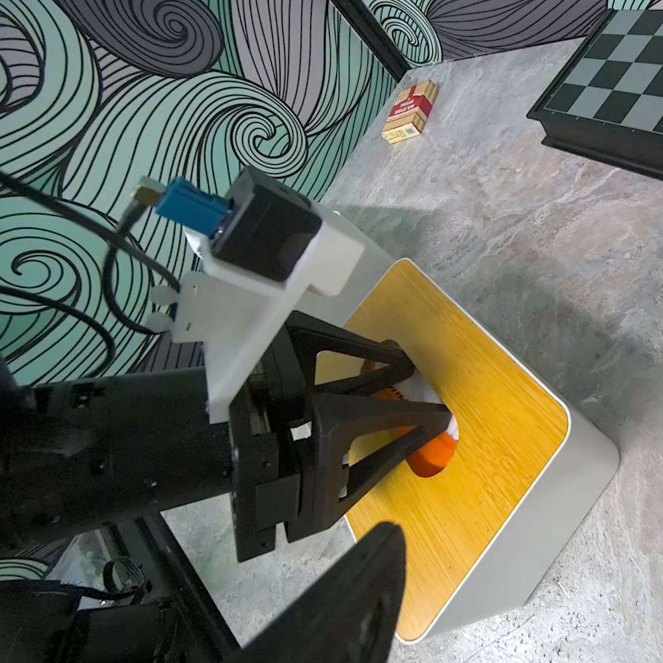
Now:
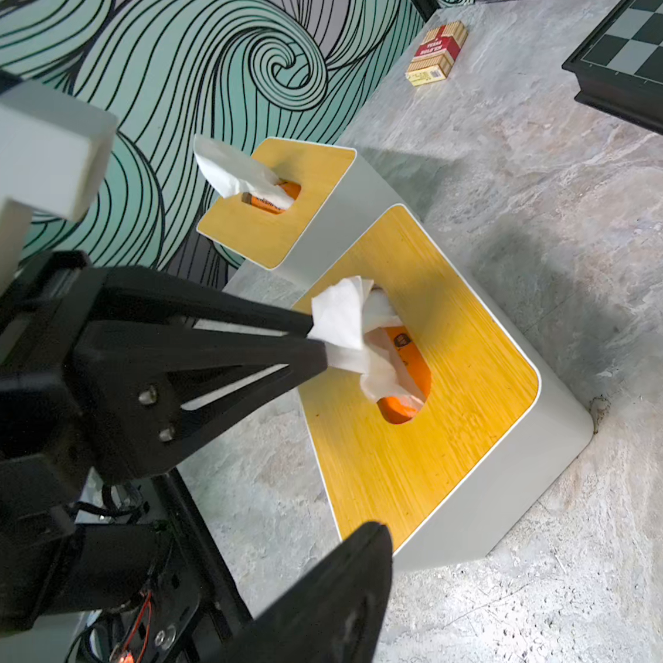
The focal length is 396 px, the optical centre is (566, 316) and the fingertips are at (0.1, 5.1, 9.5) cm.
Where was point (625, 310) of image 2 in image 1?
[604, 336]
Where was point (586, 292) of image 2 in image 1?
[567, 324]
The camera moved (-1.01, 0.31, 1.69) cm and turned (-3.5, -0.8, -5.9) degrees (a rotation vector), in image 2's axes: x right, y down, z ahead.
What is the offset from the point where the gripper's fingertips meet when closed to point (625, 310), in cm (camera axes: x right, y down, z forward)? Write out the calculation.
Same point in image 1: (604, 336)
Lens distortion: small
Without the rotation = (604, 336) rotated by (3.5, 0.8, 5.9) degrees = (609, 316)
Shift in x = 609 − 625 = -16 px
Pixels from centre = 609 − 566 = 43 px
Depth = (focal length × move right − pixels from centre × move ahead) / shift = (396 × (-1.01) − 43 × 1.69) / (-16) = (-399.96 − 72.67) / (-16) = -472.63 / (-16) = 29.5 cm
Right of the camera = (x − centre x) × depth / focal length = (625 − 566) × 29.5 / 396 = 4.4 cm
Down from the camera = (y − centre y) × depth / focal length = (310 − 316) × 29.5 / 396 = -0.4 cm
Offset = (right, down, depth) − fingertips = (4.4, -0.4, 29.5) − (0.1, 5.1, 9.5) = (4.3, -5.5, 20.0) cm
Would the fingertips close on that exact spot? no
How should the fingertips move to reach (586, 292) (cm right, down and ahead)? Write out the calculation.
Same point in image 1: (567, 324)
Lens distortion: small
Without the rotation = (567, 324) rotated by (3.5, 0.8, 5.9) degrees = (573, 300)
Shift in x = 573 − 586 = -13 px
Pixels from centre = 573 − 566 = 7 px
Depth = (focal length × move right − pixels from centre × move ahead) / shift = (396 × (-1.01) − 7 × 1.69) / (-13) = (-399.96 − 11.83) / (-13) = -411.79 / (-13) = 31.7 cm
Right of the camera ≈ 1.6 cm
Down from the camera ≈ -1.7 cm
Offset = (right, down, depth) − fingertips = (1.6, -1.7, 31.7) − (0.1, 5.1, 9.5) = (1.5, -6.8, 22.2) cm
Would the fingertips close on that exact spot? no
